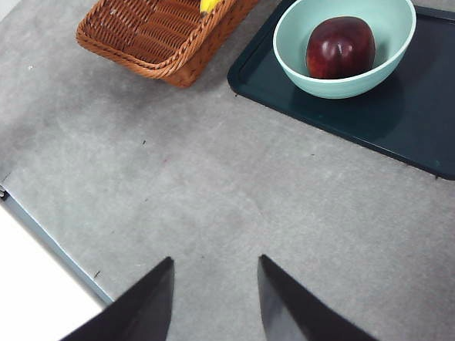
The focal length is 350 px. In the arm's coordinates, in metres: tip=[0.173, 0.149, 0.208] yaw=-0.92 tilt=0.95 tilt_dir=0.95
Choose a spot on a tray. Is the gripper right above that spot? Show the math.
Tray: at (402, 119)
Spot straight below the gripper: (303, 331)
Error right in the image ≈ 0.110 m
Error up in the image ≈ 0.171 m
Image right, in the arm's axes = (cos(yaw), sin(yaw)) = (cos(-0.92), sin(-0.92)) = (0.606, -0.796)
Image up, in the arm's axes = (-sin(yaw), cos(yaw)) = (0.796, 0.606)
Move = error right × image right + error up × image up = 0.110 × (0.606, -0.796) + 0.171 × (0.796, 0.606) = (0.203, 0.016) m
New position = tip + move = (0.173, 0.149) + (0.203, 0.016) = (0.376, 0.165) m
Distance to move = √(0.203² + 0.016²) = 0.204 m
Lined up (within 0.02 m)? 0.204 ≥ 0.02, so no
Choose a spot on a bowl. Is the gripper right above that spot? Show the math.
Bowl: at (390, 18)
Spot straight below the gripper: (303, 331)
Error right in the image ≈ 0.119 m
Error up in the image ≈ 0.257 m
Image right, in the arm's axes = (cos(yaw), sin(yaw)) = (cos(-0.92), sin(-0.92)) = (0.606, -0.796)
Image up, in the arm's axes = (-sin(yaw), cos(yaw)) = (0.796, 0.606)
Move = error right × image right + error up × image up = 0.119 × (0.606, -0.796) + 0.257 × (0.796, 0.606) = (0.277, 0.061) m
New position = tip + move = (0.173, 0.149) + (0.277, 0.061) = (0.450, 0.210) m
Distance to move = √(0.277² + 0.061²) = 0.284 m
Lined up (within 0.02 m)? 0.284 ≥ 0.02, so no
